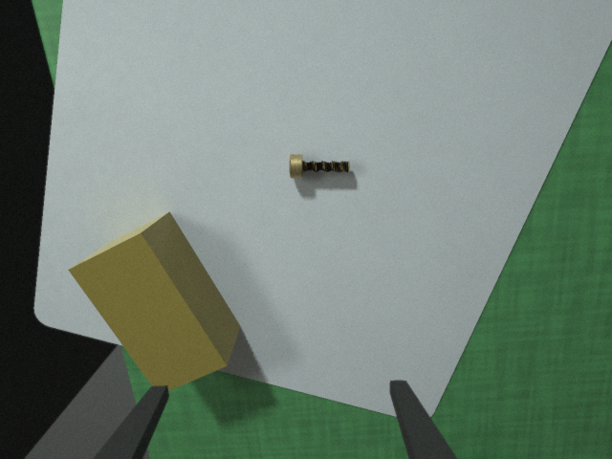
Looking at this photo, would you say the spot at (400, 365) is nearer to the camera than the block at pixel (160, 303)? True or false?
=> False.
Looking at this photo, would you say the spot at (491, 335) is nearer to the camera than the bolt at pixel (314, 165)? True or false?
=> False.
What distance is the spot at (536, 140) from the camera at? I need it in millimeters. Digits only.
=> 258
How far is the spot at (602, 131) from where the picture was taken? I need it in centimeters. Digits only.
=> 25.7
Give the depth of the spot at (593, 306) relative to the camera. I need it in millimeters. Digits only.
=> 293
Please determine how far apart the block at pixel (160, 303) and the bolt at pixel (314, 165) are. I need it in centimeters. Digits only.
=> 12.7
